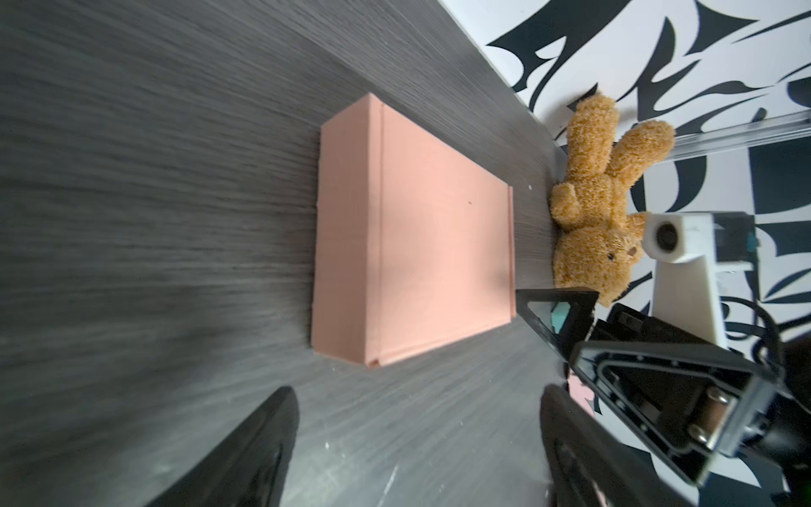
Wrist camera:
**Would a ruler show the orange box at column 415, row 259 as wider than 200 mm? Write 1 for yes and 0 for no.**
0

**Tell me which of the orange box at column 415, row 259 and the teddy bear at column 598, row 249 sits nearer to the lens.**
The orange box

